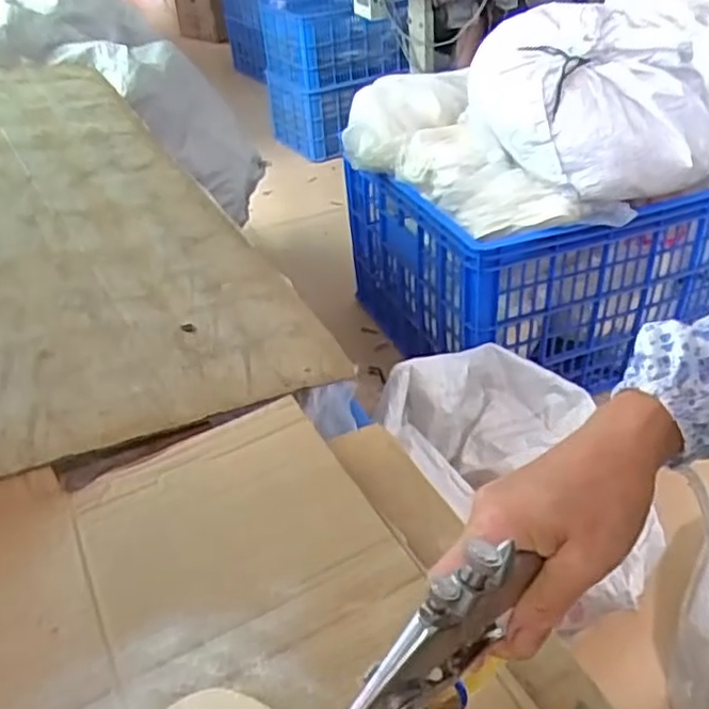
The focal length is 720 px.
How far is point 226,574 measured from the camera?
520 millimetres

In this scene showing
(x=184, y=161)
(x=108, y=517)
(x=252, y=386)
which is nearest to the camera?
(x=108, y=517)

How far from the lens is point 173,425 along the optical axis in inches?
25.66

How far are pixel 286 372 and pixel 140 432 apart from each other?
0.509 feet

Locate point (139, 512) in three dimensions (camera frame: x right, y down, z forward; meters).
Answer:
(-0.161, 0.117, 0.572)

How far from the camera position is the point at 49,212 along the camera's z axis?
857mm

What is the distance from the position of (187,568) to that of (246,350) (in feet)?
0.858

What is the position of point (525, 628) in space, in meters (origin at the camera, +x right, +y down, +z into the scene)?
(0.078, 0.123, 0.336)

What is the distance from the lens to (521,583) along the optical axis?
0.333 metres

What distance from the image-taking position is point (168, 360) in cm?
71.4

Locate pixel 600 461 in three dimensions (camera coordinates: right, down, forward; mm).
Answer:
(113, 49, 331)

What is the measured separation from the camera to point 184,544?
545 mm

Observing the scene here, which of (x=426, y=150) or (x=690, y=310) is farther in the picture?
(x=690, y=310)

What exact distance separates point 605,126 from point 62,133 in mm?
930

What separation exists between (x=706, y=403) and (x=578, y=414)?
111.7 centimetres

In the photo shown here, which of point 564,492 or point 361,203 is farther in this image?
point 361,203

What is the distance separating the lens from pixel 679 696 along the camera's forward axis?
3.804 feet

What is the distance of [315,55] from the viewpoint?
2.605 m

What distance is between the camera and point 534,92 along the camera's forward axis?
4.284ft

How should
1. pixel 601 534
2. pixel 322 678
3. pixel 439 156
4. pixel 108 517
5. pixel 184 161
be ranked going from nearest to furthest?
pixel 601 534 < pixel 322 678 < pixel 108 517 < pixel 184 161 < pixel 439 156

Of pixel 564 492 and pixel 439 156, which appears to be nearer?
pixel 564 492

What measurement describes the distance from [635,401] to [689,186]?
1.271 metres

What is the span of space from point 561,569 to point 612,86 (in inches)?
49.20
